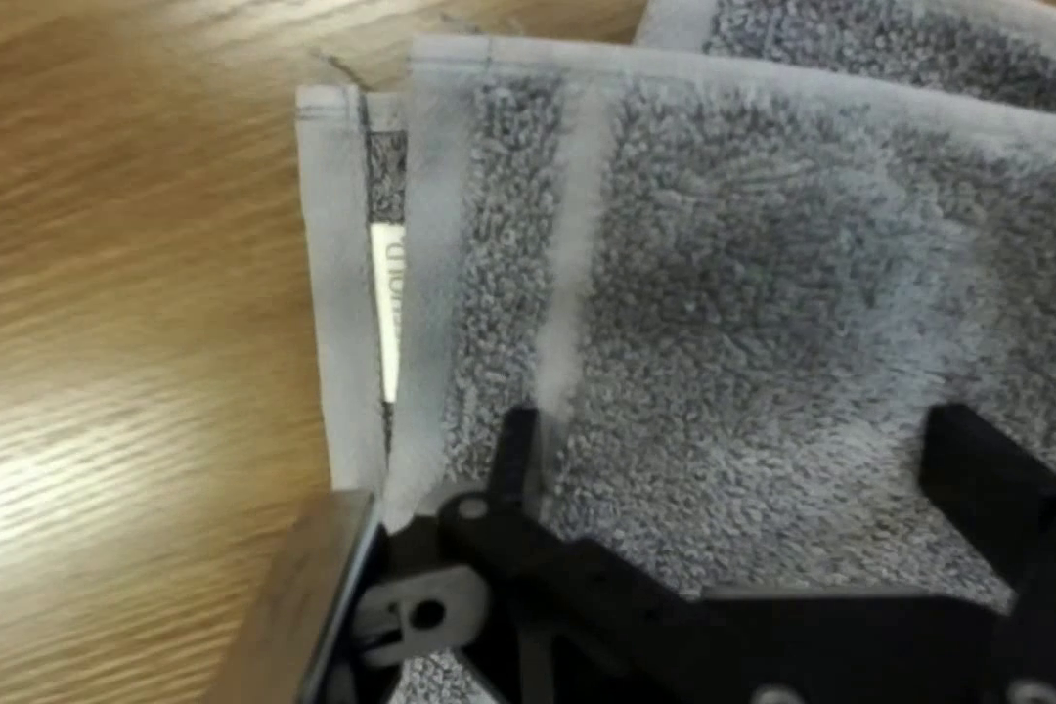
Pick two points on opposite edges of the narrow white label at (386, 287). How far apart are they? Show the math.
Actual size ≈ 3.9 cm
Endpoints: (386, 223), (386, 403)
Size in pixels = 403 - 223 = 180 px
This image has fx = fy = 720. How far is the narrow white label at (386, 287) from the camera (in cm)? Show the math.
Distance = focal length * actual size / size in pixels = 720 * 3.9 / 180 = 15.6 cm
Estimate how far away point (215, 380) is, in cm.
16.3
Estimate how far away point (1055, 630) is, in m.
0.079
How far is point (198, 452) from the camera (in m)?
0.168
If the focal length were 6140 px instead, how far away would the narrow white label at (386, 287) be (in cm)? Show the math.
Distance = focal length * actual size / size in pixels = 6140 * 3.9 / 180 = 133.0 cm
